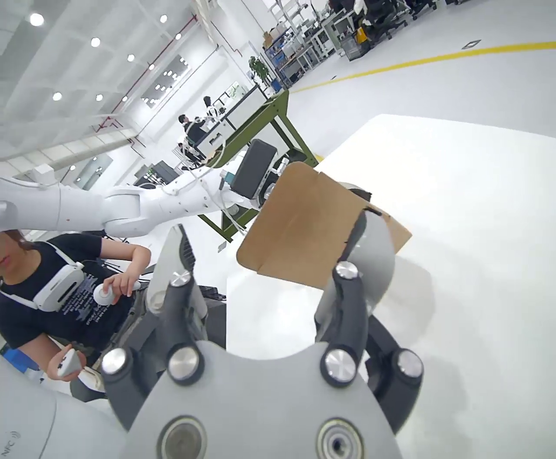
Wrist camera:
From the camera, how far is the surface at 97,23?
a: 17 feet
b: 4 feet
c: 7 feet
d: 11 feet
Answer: d
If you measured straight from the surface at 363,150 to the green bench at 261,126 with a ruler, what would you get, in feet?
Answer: 2 feet
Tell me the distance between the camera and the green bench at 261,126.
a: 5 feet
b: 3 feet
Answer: b
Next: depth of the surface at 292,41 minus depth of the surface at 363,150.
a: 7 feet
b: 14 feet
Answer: b
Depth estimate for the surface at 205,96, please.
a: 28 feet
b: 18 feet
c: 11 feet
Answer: b
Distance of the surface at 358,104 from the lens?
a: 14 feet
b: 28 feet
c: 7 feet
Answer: c
